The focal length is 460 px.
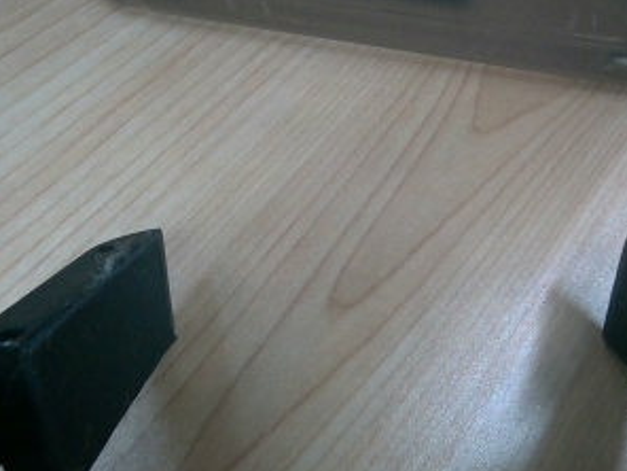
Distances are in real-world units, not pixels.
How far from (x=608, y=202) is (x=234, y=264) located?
9.0 cm

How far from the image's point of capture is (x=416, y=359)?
9.3 centimetres

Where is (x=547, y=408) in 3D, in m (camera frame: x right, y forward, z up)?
(0.046, 0.087, -0.034)

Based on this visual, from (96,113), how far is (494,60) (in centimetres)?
11.0

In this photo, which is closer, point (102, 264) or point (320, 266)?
point (102, 264)

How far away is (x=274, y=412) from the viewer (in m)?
0.09

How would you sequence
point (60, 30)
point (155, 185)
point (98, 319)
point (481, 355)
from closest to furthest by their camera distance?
point (98, 319) → point (481, 355) → point (155, 185) → point (60, 30)

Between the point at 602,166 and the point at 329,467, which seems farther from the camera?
the point at 602,166

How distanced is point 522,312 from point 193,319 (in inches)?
2.76

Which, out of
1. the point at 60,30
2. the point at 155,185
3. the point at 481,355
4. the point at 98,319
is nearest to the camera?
the point at 98,319

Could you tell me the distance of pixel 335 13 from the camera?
0.14 meters

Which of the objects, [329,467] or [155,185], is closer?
[329,467]

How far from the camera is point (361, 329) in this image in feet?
0.32

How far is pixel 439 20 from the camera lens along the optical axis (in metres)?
0.13

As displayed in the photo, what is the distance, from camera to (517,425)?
86 millimetres

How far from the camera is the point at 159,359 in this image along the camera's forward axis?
0.09 m

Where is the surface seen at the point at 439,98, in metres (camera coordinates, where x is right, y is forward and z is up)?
(0.034, 0.122, 0.037)

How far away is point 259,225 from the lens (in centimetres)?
10.8

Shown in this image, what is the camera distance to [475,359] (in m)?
0.09

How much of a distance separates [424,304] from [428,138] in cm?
4.4

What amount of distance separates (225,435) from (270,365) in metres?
0.01

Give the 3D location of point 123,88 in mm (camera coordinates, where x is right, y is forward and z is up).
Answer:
(-51, 129, 40)

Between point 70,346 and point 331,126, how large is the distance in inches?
3.14
